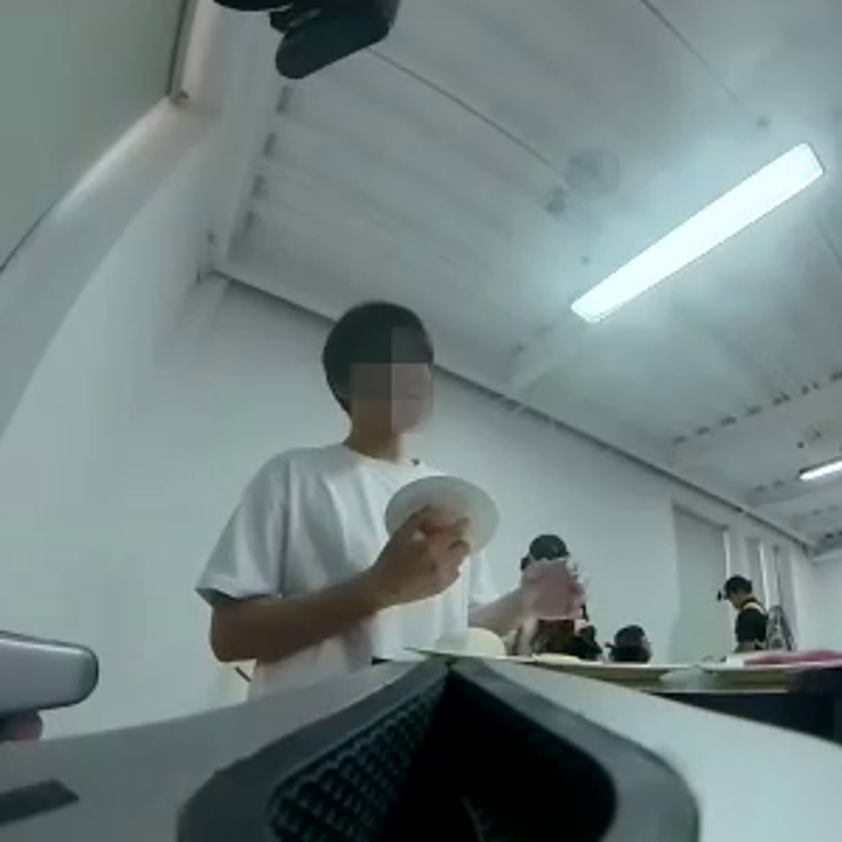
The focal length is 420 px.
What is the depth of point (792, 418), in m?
2.837
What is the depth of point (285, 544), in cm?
59.2
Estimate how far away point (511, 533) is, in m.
2.620
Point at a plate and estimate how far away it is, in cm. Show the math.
Position in the image: (435, 491)
Endpoints: (391, 498), (496, 520)
Size in pixels = √((496 - 391)² + (520 - 498)²) = 107 px
Physical size ≈ 13.8 cm
Distance = focal length × physical size / size in pixels = 420 × 13.8 / 107 = 54.2 cm
